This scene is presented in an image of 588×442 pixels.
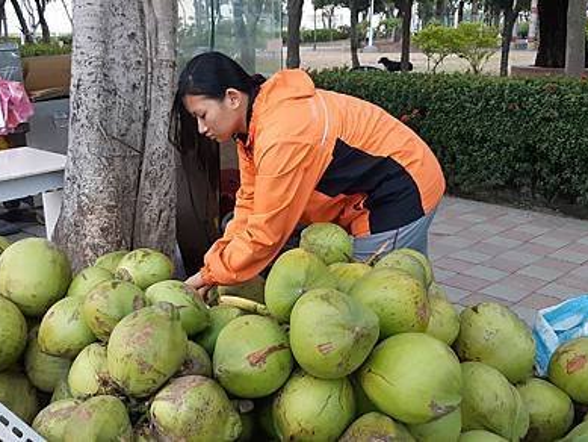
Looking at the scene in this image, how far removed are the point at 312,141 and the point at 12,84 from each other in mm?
3789

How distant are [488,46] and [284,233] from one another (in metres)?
20.6

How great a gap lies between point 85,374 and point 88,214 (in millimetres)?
1117

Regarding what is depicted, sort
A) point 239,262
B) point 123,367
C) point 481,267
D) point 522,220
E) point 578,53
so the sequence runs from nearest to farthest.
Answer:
1. point 123,367
2. point 239,262
3. point 481,267
4. point 522,220
5. point 578,53

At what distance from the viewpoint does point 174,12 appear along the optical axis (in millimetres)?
2500

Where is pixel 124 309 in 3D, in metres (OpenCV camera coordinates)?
(-0.31, 0.16, 1.33)

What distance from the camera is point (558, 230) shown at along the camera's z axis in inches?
243

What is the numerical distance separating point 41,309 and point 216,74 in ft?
2.60

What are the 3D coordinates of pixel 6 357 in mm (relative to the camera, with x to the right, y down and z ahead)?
(-555, 265, 1406)

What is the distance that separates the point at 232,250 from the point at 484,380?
0.74 meters

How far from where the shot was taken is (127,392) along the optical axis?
3.94 feet

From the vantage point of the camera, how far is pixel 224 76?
199 cm

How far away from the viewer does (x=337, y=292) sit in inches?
48.6

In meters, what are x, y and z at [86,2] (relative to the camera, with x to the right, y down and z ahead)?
(-0.66, -0.70, 2.34)

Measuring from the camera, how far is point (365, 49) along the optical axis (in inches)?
1599

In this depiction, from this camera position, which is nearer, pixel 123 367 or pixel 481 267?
pixel 123 367

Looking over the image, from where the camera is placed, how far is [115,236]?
2.36 metres

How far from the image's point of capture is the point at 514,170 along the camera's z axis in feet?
22.1

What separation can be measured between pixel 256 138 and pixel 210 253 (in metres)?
0.38

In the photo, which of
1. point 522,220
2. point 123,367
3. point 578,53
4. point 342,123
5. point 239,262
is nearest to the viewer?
point 123,367

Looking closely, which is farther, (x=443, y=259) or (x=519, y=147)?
(x=519, y=147)

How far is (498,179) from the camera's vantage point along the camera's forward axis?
6.86m
